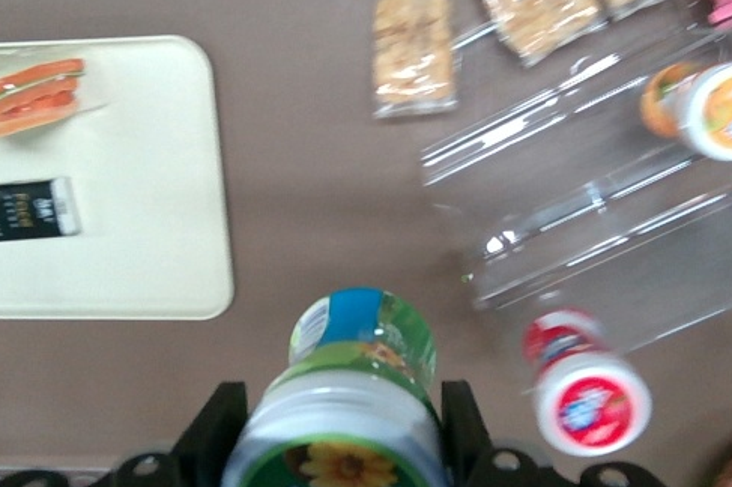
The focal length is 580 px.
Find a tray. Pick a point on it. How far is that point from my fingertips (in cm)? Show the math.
Where the fingertips would meet: at (347, 402), depth ~ 15.5 cm
Tray: at (136, 247), depth ~ 55.8 cm
Ahead = object depth - fingertip depth = 55.8 - 15.5 = 40.3 cm
Right of the fingertips ~ -23.0 cm
Down from the fingertips ~ -1.1 cm
Straight-line distance = sqrt(ahead**2 + right**2 + down**2) = sqrt(40.3**2 + (-23.0)**2 + (-1.1)**2) = 46.4 cm
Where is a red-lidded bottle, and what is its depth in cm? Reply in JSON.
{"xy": [589, 396], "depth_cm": 31.0}
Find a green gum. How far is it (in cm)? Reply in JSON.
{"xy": [347, 421], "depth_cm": 12.3}
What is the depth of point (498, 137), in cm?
51.0
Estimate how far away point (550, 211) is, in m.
0.522
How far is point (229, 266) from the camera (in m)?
0.553
